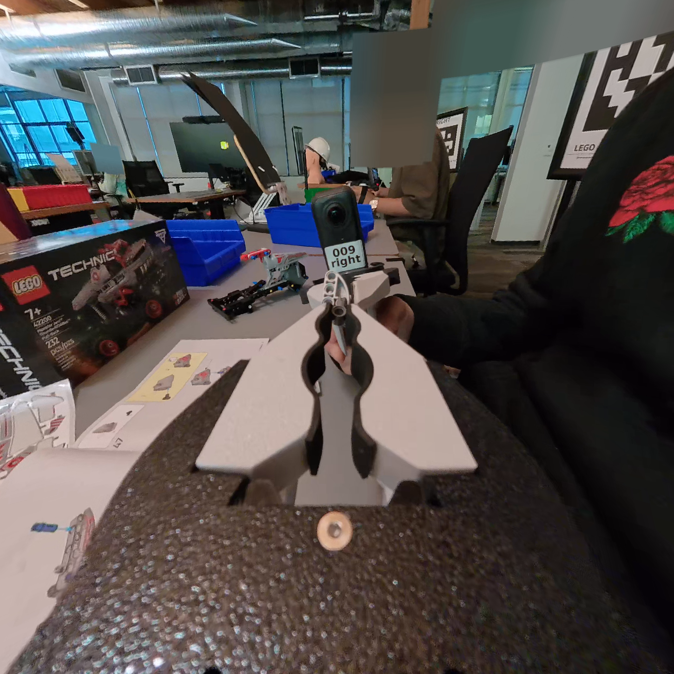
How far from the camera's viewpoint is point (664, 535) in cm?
14.6

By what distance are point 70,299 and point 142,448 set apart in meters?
0.201

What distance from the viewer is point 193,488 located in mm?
60

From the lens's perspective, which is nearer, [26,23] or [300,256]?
[300,256]

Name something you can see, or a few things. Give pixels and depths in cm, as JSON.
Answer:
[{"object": "partly built model", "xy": [280, 269], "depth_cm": 49.4}, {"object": "lego box", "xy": [85, 290], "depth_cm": 32.8}, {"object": "sticker sheet", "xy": [33, 421], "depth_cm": 27.6}]

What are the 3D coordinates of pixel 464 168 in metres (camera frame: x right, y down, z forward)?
(0.573, -0.755, 1.266)

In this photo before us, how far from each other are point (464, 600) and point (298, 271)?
0.517m

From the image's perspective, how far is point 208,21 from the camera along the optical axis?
13.840 feet

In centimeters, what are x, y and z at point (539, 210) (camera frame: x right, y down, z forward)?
(254.3, -159.3, 356.0)

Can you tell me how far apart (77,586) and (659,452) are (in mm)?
261

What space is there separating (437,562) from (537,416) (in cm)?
25.8

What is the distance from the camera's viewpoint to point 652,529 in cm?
15.2

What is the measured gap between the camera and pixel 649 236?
192mm

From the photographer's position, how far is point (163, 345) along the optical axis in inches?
15.59

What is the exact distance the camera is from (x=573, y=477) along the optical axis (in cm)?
20.4

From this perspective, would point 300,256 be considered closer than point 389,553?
No

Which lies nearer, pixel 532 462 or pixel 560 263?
pixel 532 462

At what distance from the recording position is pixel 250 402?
8.0 centimetres
